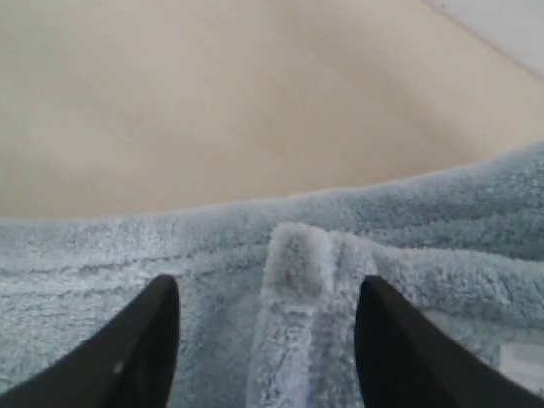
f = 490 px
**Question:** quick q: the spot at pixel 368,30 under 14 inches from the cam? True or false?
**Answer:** True

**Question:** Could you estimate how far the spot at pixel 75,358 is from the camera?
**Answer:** Around 3.1 inches

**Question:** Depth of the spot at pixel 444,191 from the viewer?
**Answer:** Around 5.8 inches

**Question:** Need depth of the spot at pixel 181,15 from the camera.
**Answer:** Around 7.8 inches

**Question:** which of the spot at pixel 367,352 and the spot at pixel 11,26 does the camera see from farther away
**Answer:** The spot at pixel 11,26

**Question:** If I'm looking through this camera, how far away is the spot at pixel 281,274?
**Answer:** Around 5.4 inches

